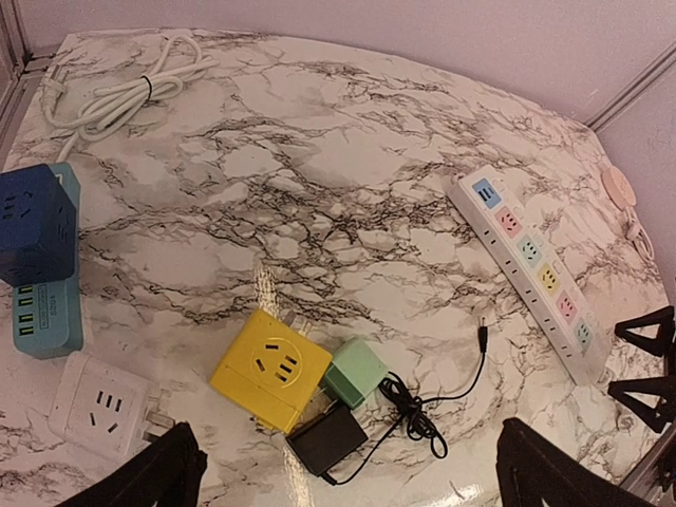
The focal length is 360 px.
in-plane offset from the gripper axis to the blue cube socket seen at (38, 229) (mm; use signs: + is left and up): 180, 39
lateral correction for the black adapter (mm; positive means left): 10
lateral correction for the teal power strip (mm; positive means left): 212
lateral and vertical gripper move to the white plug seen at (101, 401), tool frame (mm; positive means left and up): 143, -56
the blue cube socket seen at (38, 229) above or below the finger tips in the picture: above
